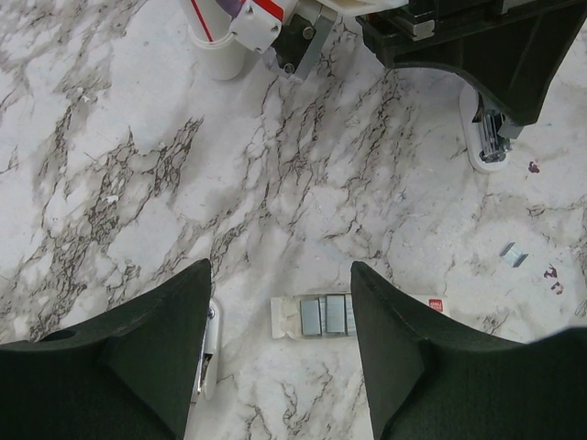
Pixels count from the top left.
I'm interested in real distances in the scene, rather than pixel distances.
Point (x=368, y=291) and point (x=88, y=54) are 30.7 cm apart.
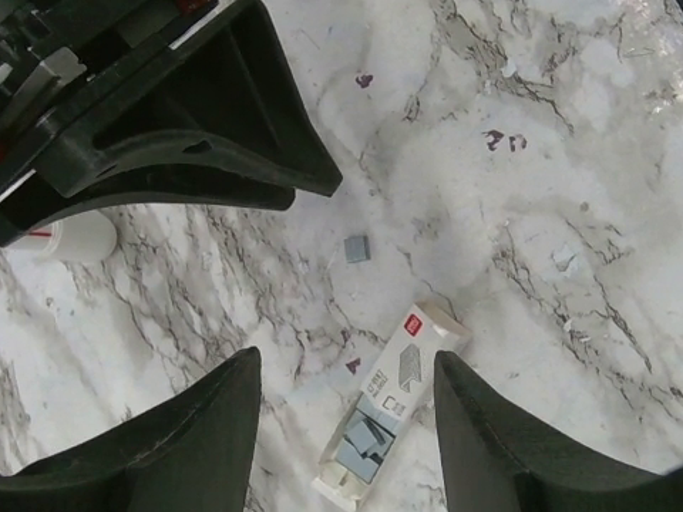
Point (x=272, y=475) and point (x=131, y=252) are 17.2 cm apart.
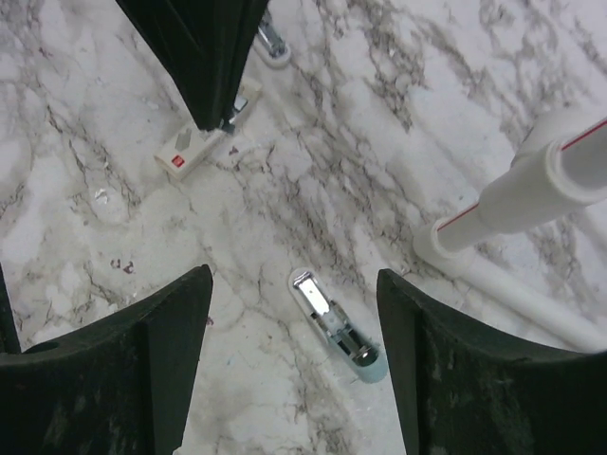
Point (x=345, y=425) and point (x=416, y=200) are 20.7 cm apart.
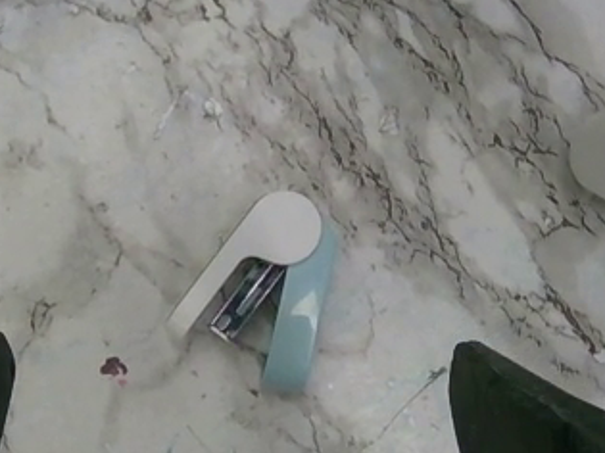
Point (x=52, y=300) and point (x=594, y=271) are 20.9 cm apart.
